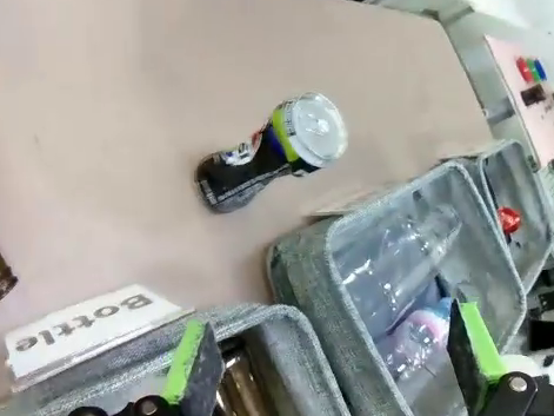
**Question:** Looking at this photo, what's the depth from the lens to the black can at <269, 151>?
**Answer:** 31.0 cm

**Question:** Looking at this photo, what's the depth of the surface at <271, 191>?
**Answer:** 42.3 cm

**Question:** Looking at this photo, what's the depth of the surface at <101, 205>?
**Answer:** 31.3 cm

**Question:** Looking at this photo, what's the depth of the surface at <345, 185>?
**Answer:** 49.4 cm

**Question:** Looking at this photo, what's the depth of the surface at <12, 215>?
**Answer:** 26.7 cm

